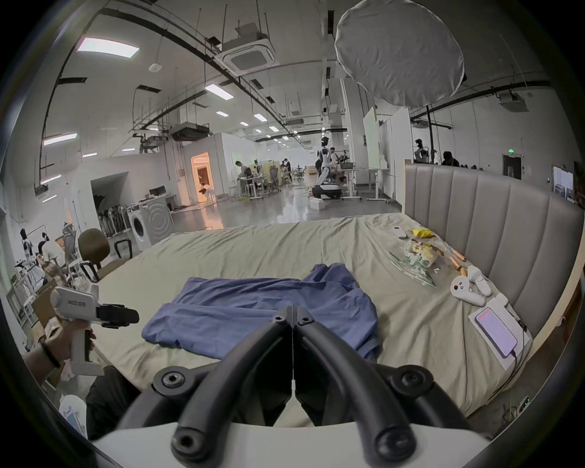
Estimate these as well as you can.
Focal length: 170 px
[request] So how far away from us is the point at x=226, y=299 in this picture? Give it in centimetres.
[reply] 50.6 centimetres
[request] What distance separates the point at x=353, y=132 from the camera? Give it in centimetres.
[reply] 487.2 centimetres
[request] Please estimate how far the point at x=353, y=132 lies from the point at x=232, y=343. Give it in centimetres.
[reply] 619.1 centimetres
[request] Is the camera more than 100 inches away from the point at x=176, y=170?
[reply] Yes
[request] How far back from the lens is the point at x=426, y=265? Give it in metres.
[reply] 0.474 metres
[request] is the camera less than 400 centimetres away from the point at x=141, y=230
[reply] Yes
